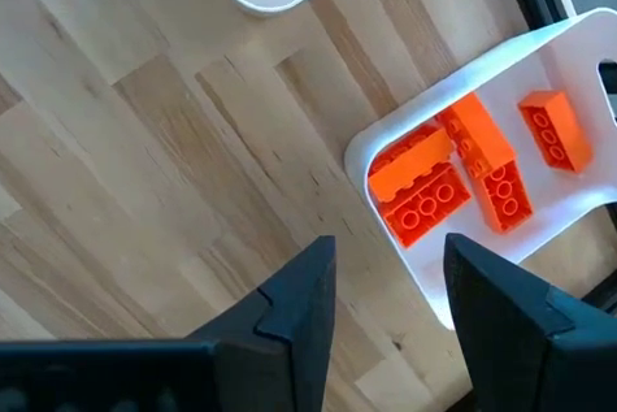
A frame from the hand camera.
<question>i want the red-orange block @ x=547, y=111 where the red-orange studded plastic brick @ x=483, y=147 is. how far left/right, up/down and forward/back in camera terms? Use cm.</question>
<answer>5.6 centimetres left / 2.9 centimetres down / 3.0 centimetres back.</answer>
<question>Does the red-orange block @ x=547, y=111 have a width above 2 centimetres? True or false?</question>
<answer>True.</answer>
